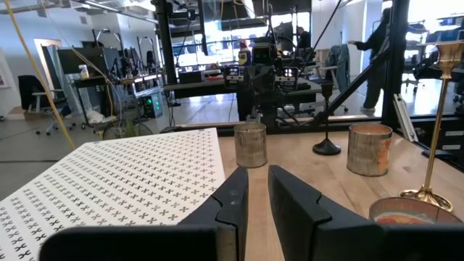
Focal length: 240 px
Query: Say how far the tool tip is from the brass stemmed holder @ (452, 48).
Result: 34.6cm
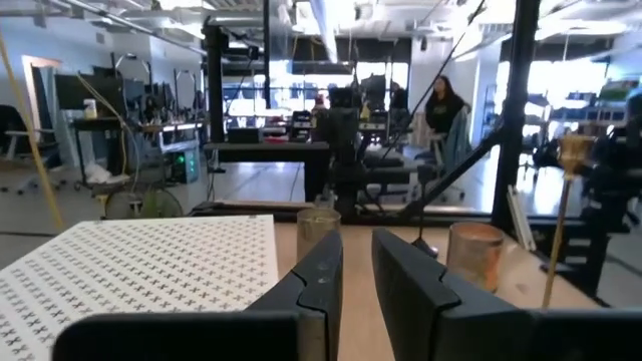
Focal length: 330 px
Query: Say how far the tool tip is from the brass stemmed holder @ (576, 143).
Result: 33.6cm
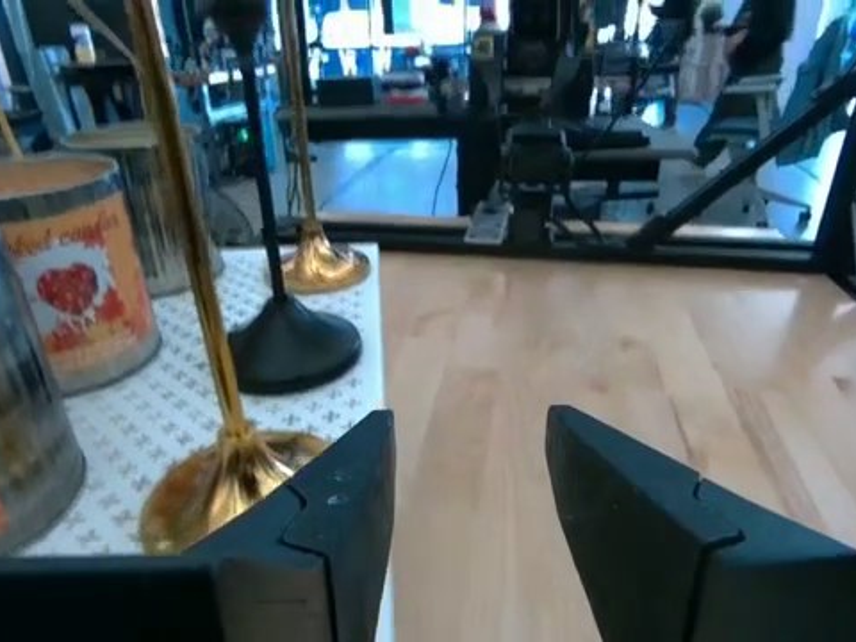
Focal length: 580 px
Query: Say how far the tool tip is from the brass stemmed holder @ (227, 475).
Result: 8.8cm
